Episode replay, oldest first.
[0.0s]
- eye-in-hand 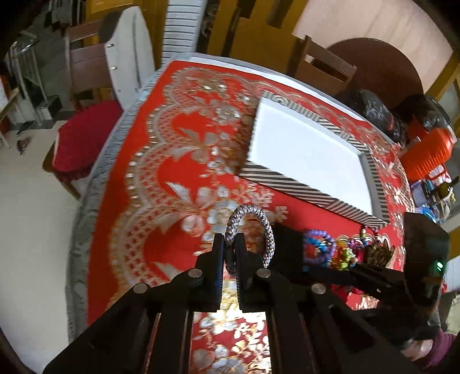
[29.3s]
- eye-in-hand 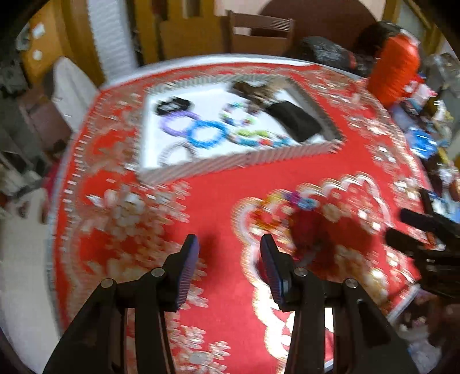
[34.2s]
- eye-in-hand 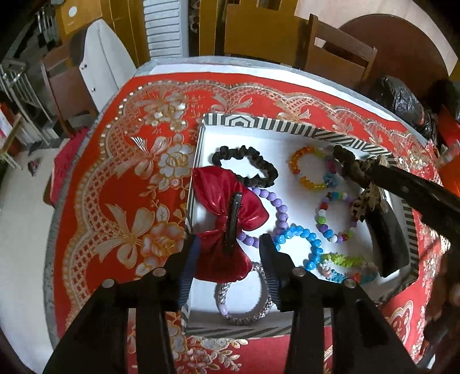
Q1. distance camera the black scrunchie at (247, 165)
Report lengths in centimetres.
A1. 21

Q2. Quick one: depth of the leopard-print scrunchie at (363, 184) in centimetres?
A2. 20

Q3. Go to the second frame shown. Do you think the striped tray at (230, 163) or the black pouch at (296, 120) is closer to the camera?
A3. striped tray

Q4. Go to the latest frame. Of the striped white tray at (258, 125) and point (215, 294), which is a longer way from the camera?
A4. striped white tray at (258, 125)

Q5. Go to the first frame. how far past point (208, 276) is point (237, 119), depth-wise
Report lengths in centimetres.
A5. 24

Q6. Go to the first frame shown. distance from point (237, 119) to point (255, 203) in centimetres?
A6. 17

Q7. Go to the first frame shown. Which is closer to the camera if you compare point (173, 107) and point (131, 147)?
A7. point (131, 147)

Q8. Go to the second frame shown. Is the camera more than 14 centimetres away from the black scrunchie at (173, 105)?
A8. yes

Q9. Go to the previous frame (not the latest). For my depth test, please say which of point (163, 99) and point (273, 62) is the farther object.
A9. point (273, 62)

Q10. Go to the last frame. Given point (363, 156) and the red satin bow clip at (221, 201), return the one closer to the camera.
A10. red satin bow clip at (221, 201)

